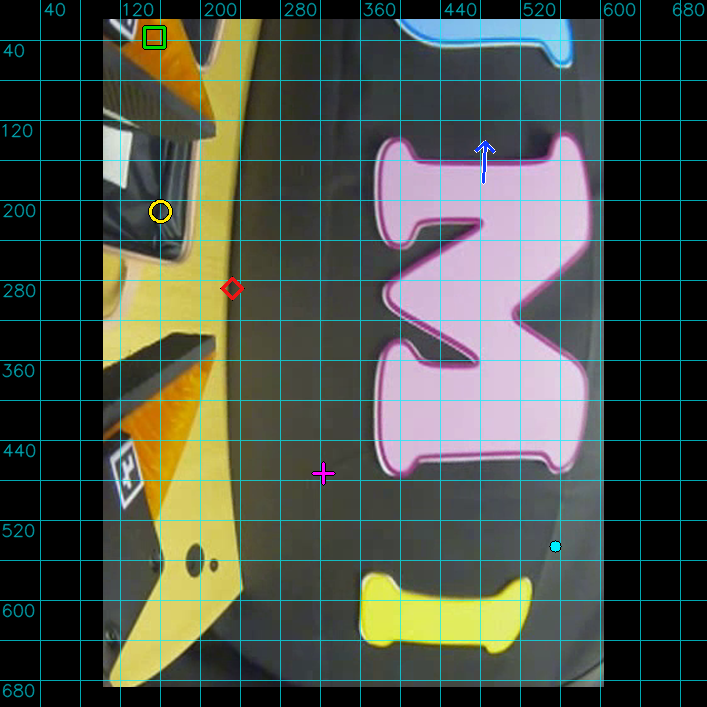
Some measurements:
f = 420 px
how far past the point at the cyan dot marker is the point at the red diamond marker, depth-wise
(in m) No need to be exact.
0.13
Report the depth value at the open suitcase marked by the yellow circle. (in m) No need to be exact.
0.39
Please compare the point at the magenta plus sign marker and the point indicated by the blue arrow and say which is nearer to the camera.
point indicated by the blue arrow
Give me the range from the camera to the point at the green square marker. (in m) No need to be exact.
0.07
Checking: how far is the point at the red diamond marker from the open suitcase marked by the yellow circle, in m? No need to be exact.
0.19
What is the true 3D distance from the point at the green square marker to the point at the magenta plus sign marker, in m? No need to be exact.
0.51
